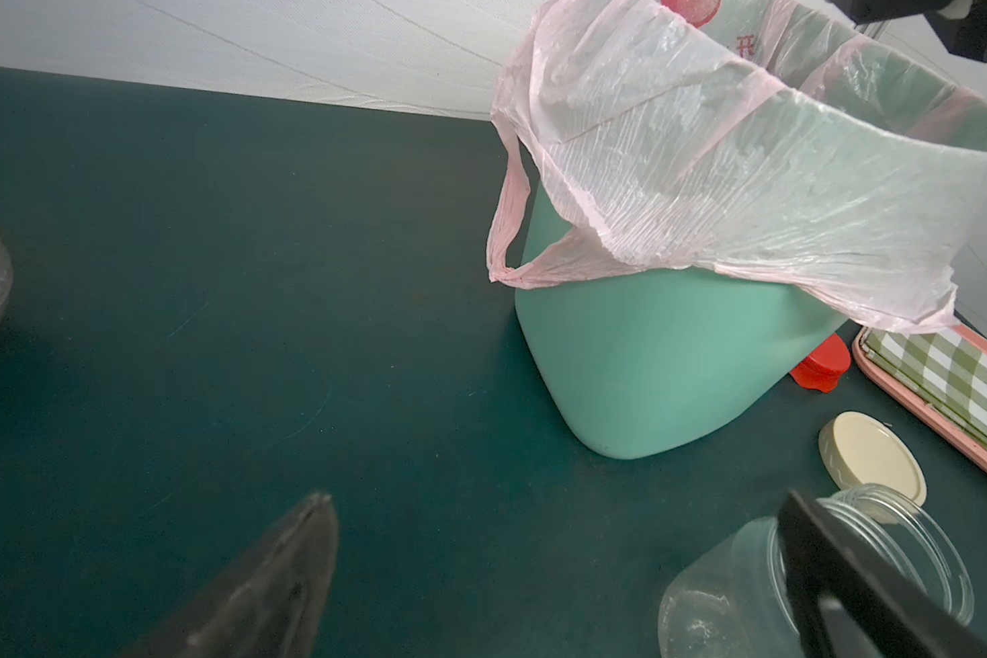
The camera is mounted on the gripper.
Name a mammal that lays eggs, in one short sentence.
The platypus is a mammal that lays eggs.
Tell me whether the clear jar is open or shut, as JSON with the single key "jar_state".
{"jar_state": "open"}
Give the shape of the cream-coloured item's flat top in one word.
Round
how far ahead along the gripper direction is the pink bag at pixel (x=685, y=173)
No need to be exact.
116 millimetres
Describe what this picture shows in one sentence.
A gripper is over a dark green table holding a mint green bin lined with a pale pink plastic bag, a clear jar, a cream lid, a red cap and a pink-edged tray with a green checked cloth.
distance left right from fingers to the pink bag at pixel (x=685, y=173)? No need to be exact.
Right by 52 millimetres
